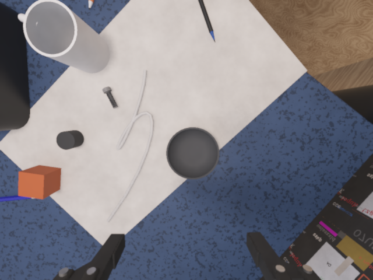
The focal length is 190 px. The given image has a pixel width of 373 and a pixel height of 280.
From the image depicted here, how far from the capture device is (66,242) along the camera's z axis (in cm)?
39.5

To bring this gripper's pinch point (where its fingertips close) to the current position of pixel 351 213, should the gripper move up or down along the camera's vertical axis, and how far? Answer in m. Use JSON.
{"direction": "down", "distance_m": 0.072}

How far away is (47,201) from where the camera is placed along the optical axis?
384 mm

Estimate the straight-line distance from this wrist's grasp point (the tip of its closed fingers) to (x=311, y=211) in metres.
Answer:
0.347

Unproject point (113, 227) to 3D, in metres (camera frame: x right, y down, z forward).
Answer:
(-0.149, 0.179, 0.388)

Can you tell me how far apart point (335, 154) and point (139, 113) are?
38.2 centimetres

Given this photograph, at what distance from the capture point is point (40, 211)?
1.270 ft

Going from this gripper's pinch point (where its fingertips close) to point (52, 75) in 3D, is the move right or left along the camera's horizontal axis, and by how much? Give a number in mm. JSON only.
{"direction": "left", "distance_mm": 249}

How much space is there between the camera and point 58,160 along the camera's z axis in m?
0.371

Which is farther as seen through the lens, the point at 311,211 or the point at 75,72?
the point at 311,211

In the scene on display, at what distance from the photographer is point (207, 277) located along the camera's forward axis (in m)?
0.399

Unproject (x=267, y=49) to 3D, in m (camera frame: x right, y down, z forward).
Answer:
(0.143, -0.160, 0.336)

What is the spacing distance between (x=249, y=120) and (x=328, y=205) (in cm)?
28.7

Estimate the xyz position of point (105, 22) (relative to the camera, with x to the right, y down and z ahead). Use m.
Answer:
(-0.144, -0.208, 0.336)

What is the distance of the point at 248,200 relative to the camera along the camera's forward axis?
1.229 feet

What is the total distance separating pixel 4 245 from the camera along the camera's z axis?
1.310ft

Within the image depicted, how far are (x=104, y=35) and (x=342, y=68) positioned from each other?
4.252 ft

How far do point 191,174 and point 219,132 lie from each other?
95mm

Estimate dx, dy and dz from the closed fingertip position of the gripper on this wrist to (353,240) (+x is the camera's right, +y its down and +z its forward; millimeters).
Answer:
(305, 109, 203)

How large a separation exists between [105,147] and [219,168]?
0.225 m

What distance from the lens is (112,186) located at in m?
0.376

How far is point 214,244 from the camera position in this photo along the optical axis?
0.389 metres

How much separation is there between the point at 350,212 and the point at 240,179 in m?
0.234

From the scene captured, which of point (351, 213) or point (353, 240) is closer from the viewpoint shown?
point (353, 240)
